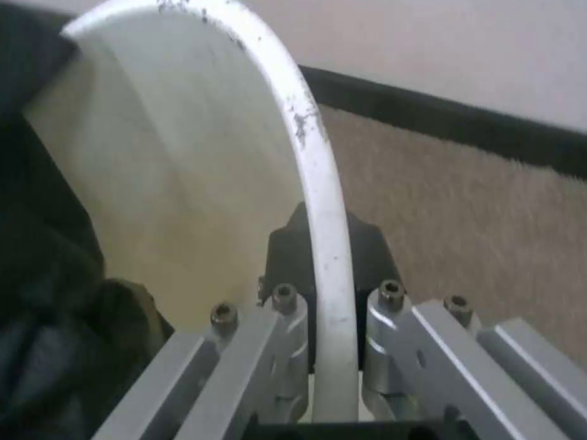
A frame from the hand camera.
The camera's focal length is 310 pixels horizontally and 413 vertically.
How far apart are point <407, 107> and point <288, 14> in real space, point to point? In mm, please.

204 millimetres

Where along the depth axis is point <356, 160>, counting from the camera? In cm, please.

50.3 centimetres

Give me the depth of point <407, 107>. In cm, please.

46.1 centimetres

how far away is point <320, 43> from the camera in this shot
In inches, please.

17.8 inches

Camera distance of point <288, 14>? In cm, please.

43.8 centimetres

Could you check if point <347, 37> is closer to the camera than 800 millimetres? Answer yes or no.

yes

